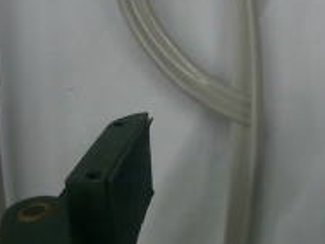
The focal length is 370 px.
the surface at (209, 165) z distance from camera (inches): 5.2
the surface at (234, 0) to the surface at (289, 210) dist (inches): 3.0
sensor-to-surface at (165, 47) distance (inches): 5.2
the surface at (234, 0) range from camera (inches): 5.2
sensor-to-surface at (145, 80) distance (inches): 5.5
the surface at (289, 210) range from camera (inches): 4.9
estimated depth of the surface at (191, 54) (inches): 5.4
